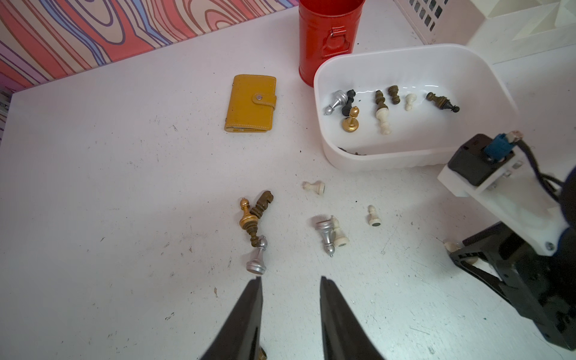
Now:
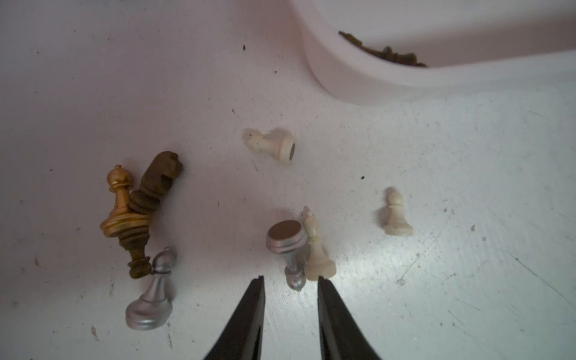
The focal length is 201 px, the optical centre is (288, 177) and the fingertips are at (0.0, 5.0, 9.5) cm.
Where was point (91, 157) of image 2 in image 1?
[229, 195]
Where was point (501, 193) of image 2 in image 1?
[420, 207]
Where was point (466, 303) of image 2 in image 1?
[418, 263]
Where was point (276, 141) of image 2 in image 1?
[317, 185]
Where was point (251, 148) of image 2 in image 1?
[305, 188]
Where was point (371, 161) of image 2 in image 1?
[359, 194]
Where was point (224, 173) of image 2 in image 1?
[292, 201]
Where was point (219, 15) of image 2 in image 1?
[290, 140]
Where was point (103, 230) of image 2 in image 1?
[240, 223]
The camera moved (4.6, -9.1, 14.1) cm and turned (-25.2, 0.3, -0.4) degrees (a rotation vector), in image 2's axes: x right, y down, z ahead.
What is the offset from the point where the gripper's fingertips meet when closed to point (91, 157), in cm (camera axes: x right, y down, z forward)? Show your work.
Match in image 1: (229, 195)
Lens distortion: small
With the camera's turn undone = (229, 195) rotated by (25.2, -0.3, 0.4) degrees = (224, 103)
Parallax in x = 224 - 91 = 133 px
Pixels from centre = 224 - 288 = -64 px
Depth = (focal length * move right - pixels from centre * move ahead) / parallax = (201 * 4.6 - (-64) * 14.1) / 133 = (924.6 - (-902.4)) / 133 = 1827 / 133 = 13.7 cm
Right of the camera = (x - centre x) * depth / focal length = (91 - 288) * 13.7 / 201 = -13.4 cm
Down from the camera = (y - centre y) * depth / focal length = (157 - 177) * 13.7 / 201 = -1.4 cm
Offset = (right, down, depth) - fingertips = (-13.4, -1.4, 13.7) - (0.0, 5.0, 9.5) = (-13.4, -6.4, 4.2) cm
Between the fingers? no
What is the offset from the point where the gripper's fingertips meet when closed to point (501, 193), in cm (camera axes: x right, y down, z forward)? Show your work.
Match in image 1: (420, 207)
Lens distortion: small
With the camera's turn undone = (420, 207) rotated by (25.2, -0.3, 0.4) degrees = (423, 118)
Parallax in x = 423 - 501 = -78 px
Pixels from centre = 423 - 288 = 135 px
Depth = (focal length * move right - pixels from centre * move ahead) / parallax = (201 * 4.6 - 135 * 14.1) / (-78) = (924.6 - 1903.5) / (-78) = -978.9 / (-78) = 12.5 cm
Right of the camera = (x - centre x) * depth / focal length = (501 - 288) * 12.5 / 201 = 13.2 cm
Down from the camera = (y - centre y) * depth / focal length = (193 - 177) * 12.5 / 201 = 1.0 cm
Offset = (right, down, depth) - fingertips = (13.2, 1.0, 12.5) - (0.0, 5.0, 9.5) = (13.2, -4.0, 3.0) cm
Between the fingers? no
